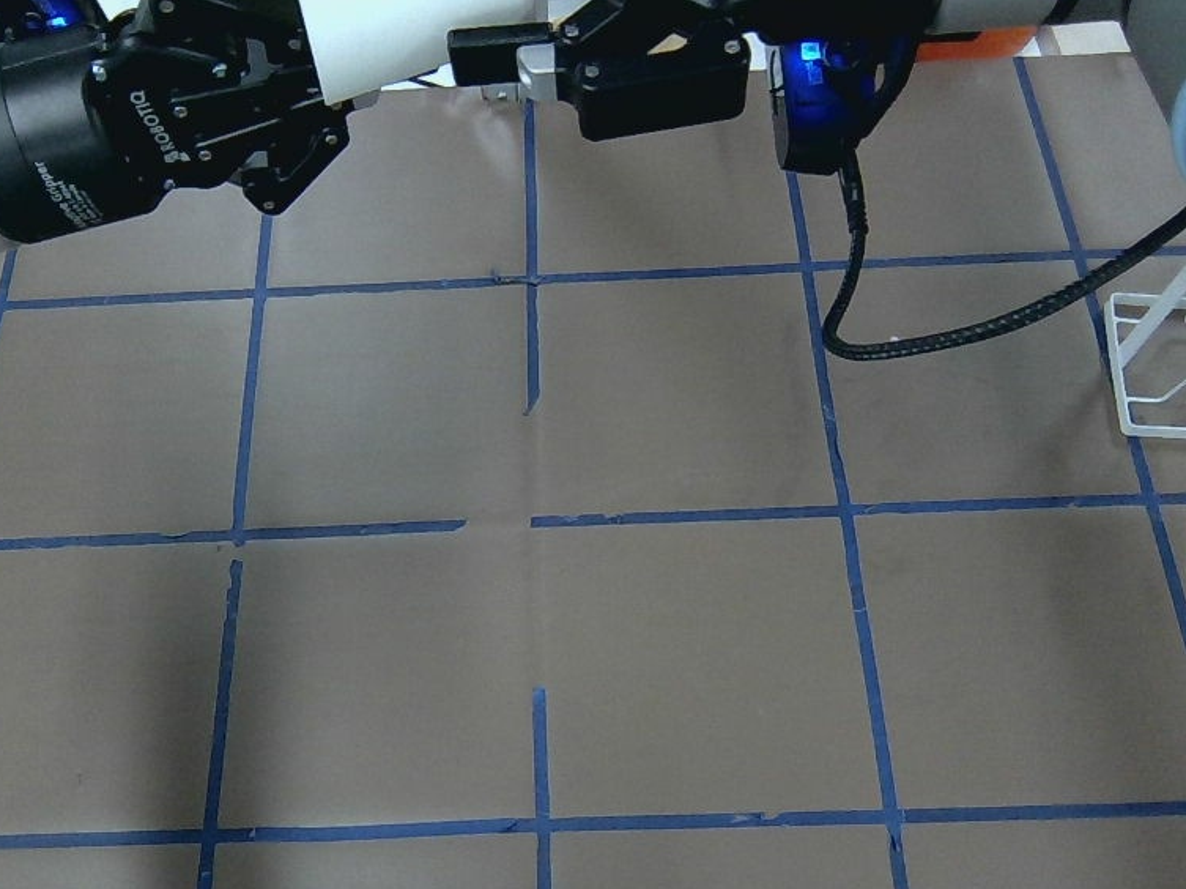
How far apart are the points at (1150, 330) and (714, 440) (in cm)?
36.9
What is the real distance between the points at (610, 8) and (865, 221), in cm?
66.6
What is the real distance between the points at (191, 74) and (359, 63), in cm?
7.1
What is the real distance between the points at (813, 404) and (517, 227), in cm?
31.3
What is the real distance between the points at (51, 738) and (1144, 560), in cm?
84.3
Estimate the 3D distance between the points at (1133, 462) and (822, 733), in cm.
34.3
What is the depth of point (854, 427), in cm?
90.2
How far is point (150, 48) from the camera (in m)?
0.407
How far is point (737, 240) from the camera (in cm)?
98.6
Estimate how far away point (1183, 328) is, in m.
0.914
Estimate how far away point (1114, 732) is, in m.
0.794
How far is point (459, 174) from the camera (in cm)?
103.6
